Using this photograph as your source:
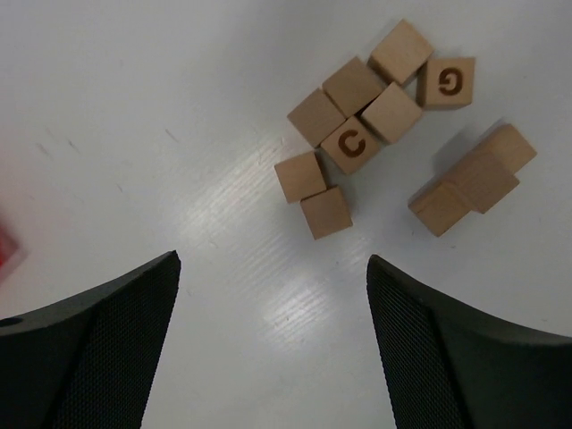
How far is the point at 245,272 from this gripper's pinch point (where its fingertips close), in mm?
151

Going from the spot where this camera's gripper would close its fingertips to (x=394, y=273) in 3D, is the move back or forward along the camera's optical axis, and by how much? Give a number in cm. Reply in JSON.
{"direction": "back", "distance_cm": 3.2}

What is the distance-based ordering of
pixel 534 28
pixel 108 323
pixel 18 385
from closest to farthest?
pixel 18 385 < pixel 108 323 < pixel 534 28

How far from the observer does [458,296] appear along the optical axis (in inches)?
10.94

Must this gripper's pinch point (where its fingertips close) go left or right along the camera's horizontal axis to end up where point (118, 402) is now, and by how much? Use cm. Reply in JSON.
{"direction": "left", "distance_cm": 4.0}

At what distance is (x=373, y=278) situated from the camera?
0.442 feet

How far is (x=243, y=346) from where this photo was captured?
0.305 meters

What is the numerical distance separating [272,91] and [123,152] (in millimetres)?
133

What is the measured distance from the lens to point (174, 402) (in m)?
0.322

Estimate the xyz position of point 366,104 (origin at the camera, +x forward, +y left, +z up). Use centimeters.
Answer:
(23.8, -5.6, 7.7)

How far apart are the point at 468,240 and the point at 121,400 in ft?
0.847

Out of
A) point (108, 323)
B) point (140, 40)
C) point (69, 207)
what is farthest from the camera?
point (69, 207)

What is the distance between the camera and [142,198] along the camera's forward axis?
0.966 ft

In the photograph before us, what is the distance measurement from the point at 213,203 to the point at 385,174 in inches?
5.50

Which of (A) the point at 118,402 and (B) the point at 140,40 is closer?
(A) the point at 118,402

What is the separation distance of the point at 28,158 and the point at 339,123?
26.8 centimetres

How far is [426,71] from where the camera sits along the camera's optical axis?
9.03 inches

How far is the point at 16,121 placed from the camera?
297 millimetres

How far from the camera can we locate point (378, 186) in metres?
0.272

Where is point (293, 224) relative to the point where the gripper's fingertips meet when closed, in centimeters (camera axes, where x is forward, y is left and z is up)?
(13.4, -1.3, 1.1)

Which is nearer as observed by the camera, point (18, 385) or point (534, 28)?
point (18, 385)

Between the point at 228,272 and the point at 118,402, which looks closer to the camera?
the point at 118,402

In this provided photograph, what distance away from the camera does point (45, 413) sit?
71 mm

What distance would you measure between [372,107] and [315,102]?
1.53 inches

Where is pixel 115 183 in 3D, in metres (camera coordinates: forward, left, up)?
(0.295, 0.143, 0.028)

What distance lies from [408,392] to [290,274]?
7.78 inches

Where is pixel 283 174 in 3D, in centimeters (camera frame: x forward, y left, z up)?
(24.8, 0.1, 3.0)
